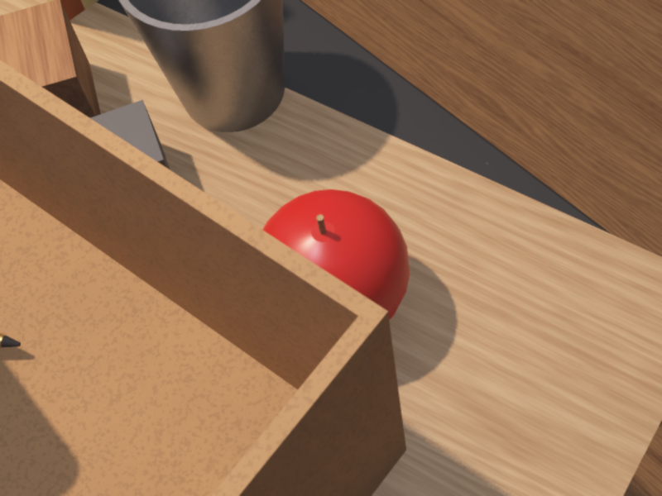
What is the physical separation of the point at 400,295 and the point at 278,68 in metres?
0.123

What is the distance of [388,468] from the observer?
1.349 ft

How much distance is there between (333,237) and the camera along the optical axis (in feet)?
1.322

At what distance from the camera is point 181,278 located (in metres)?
0.416

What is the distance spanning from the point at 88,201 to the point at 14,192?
8.7cm

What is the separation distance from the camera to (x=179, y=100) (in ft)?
1.628

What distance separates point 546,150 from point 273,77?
89.6 centimetres

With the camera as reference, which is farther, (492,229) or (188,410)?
(492,229)

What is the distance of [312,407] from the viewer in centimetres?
30.5

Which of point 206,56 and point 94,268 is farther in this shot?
point 94,268

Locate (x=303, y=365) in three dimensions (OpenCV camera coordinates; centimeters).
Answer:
(-1.0, 4.2, 39.8)

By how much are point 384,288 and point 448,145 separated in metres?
0.103

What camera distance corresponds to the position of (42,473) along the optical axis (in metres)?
0.426

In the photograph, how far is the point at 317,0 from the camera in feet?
4.848

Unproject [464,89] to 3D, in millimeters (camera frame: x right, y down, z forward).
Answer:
(165, -196, 1383)

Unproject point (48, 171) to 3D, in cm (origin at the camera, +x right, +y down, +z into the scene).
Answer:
(-10.7, -2.9, 42.5)

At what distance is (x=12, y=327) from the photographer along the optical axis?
458 mm

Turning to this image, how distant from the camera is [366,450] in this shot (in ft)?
1.228

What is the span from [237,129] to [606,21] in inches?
40.21

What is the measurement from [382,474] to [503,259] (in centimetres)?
10.4

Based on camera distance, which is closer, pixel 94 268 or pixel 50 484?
pixel 50 484
